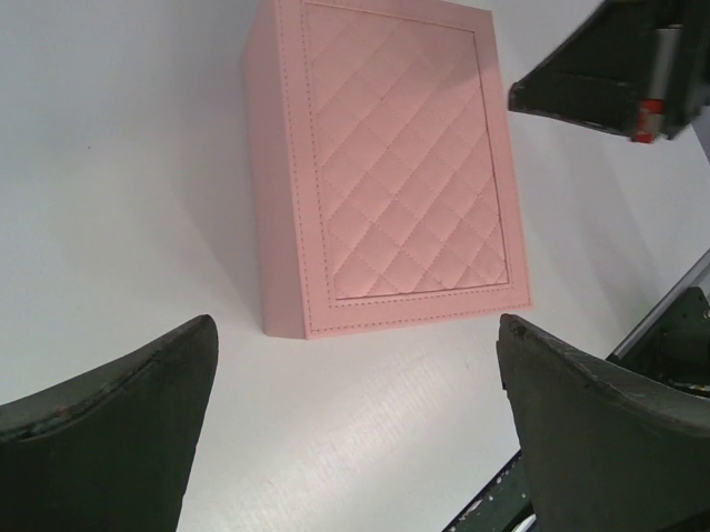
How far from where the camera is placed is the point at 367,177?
301 millimetres

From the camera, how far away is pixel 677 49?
0.657 ft

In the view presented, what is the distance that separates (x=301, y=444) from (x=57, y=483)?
1.037ft

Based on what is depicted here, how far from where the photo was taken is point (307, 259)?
28.2cm

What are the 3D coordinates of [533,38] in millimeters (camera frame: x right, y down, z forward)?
(198, -252, 523)

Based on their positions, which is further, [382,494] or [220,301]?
[382,494]

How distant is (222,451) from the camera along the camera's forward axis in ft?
1.14

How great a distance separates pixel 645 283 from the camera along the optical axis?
0.55m

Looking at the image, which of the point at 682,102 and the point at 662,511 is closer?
the point at 662,511

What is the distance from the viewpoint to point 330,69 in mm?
300

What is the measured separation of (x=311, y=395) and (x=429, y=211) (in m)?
0.17

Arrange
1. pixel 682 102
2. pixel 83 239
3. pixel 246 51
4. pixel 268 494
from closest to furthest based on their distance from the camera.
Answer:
pixel 682 102
pixel 83 239
pixel 268 494
pixel 246 51

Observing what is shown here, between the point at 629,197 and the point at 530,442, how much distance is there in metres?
0.54

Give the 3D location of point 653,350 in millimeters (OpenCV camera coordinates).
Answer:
(336, 95, 527)

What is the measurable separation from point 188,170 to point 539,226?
0.35m

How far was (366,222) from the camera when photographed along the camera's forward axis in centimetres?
29.7

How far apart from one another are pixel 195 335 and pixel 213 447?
25.0 centimetres

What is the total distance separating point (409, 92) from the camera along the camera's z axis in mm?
320

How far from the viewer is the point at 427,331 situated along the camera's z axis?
427mm

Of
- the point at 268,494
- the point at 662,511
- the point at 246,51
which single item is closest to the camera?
the point at 662,511

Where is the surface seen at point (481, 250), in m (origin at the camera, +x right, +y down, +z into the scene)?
(0.087, -0.011, 0.328)

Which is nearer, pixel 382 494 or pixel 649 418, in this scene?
pixel 649 418

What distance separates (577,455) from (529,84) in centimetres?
23.8
